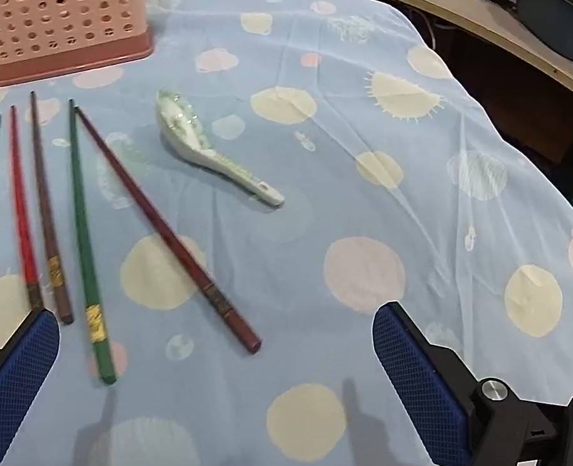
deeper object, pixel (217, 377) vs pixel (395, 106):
pixel (395, 106)
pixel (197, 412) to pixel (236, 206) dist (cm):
11.9
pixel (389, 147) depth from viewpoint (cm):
27.1
